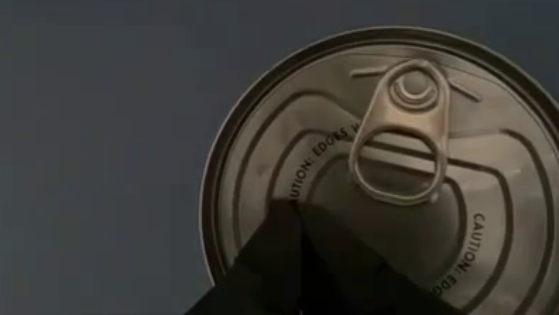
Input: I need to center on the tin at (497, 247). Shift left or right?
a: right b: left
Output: a
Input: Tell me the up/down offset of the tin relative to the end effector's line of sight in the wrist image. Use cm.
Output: down 0.9 centimetres
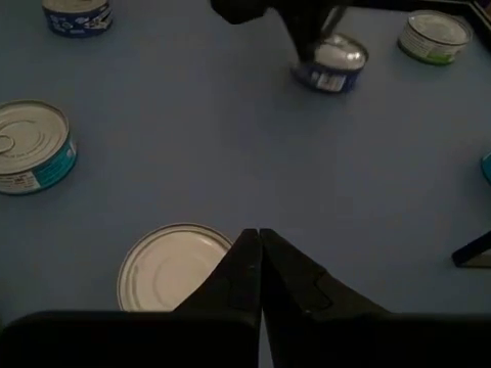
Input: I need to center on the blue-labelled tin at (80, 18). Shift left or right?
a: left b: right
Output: a
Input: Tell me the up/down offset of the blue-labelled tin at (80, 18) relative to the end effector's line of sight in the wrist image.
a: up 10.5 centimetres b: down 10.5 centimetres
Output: a
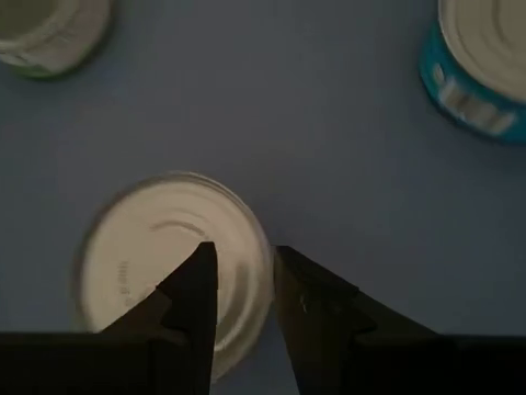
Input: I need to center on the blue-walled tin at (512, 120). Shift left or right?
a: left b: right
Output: b
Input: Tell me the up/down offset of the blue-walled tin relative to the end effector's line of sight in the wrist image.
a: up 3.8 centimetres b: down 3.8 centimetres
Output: a
